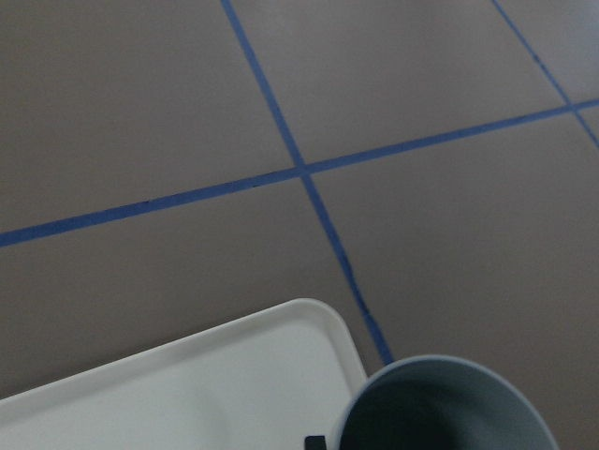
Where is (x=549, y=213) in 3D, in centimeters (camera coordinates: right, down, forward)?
(26.6, -1.5, 46.2)

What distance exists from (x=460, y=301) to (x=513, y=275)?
0.07 m

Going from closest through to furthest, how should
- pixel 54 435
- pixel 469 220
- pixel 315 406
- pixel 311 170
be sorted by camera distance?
pixel 54 435 < pixel 315 406 < pixel 311 170 < pixel 469 220

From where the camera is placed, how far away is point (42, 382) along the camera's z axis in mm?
260

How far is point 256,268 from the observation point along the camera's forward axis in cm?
33.4

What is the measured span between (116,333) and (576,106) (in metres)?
0.60

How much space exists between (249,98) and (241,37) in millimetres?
77

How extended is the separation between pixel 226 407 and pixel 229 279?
0.289 feet

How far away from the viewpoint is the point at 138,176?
33.7cm

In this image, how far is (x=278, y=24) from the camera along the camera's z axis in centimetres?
45.9

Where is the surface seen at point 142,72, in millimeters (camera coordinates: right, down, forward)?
(-137, -135, 380)

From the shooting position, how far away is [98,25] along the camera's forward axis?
388mm

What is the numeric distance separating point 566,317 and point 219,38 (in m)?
0.42

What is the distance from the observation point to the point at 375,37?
1.638ft

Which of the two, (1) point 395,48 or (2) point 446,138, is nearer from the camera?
(2) point 446,138

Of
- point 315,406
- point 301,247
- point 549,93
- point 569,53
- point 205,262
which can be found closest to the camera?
point 315,406

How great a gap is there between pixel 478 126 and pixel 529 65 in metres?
0.17

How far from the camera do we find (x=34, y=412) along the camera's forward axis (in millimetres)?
251

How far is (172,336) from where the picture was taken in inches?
11.61

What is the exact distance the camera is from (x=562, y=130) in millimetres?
532

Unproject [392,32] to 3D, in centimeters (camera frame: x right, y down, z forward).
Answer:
(10.9, -23.0, 51.3)

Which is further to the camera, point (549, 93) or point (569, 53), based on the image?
point (569, 53)
